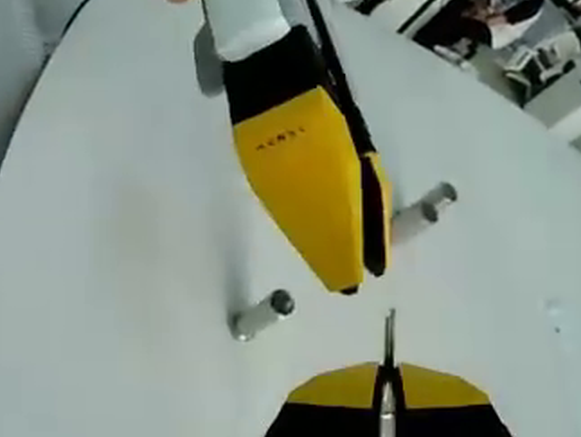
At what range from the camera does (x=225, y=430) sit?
0.196 meters

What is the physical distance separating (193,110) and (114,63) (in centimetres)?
8.2

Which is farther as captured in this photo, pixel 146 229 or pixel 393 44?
pixel 393 44

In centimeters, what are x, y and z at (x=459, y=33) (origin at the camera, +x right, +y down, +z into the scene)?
(98.3, -112.8, 194.7)

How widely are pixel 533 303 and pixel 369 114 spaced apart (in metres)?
0.305

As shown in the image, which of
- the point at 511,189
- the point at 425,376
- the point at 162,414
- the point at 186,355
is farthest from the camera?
the point at 511,189

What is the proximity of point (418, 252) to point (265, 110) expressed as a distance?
27.5cm

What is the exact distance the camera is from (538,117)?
277.0cm

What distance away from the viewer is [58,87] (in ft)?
0.786

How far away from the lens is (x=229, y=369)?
0.708 ft

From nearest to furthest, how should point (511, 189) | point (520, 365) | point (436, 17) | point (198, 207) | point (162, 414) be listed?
point (162, 414) < point (198, 207) < point (520, 365) < point (511, 189) < point (436, 17)

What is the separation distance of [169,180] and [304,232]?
17.8 cm

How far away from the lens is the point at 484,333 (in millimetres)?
327

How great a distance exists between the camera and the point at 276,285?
0.845 ft

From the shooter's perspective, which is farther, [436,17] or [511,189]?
[436,17]

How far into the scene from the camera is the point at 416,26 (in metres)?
2.007

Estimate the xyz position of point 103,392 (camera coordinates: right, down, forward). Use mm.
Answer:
(-106, 94, 176)

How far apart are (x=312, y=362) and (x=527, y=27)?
2.742m

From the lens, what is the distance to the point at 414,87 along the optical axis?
0.486m

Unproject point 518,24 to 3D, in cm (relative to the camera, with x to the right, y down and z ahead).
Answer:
(134.6, -119.9, 180.4)

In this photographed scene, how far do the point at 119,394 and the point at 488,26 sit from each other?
244.1 centimetres

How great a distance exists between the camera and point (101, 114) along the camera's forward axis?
0.819 ft

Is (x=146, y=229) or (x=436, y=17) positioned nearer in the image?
(x=146, y=229)
